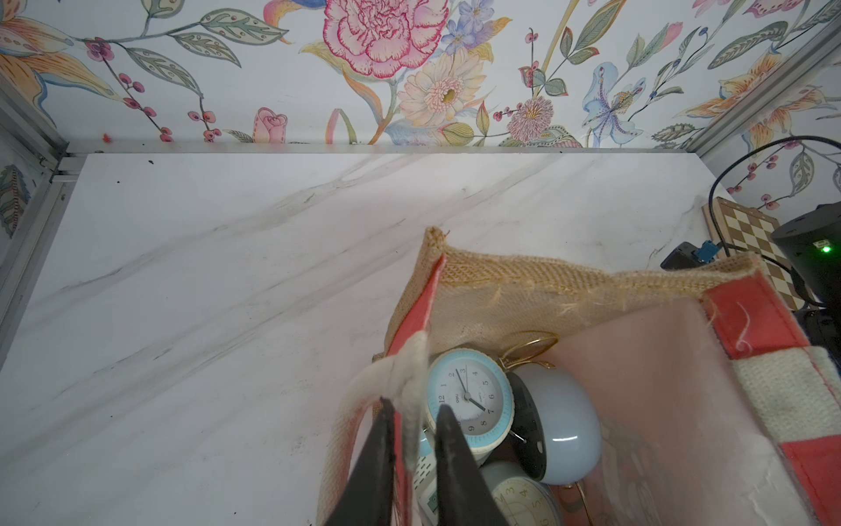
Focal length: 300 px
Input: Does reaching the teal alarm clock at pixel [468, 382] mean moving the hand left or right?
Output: right
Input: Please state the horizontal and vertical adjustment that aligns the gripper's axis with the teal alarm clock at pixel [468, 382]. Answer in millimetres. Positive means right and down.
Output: 45, 120
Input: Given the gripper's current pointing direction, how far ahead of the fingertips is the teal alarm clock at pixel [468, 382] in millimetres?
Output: 121
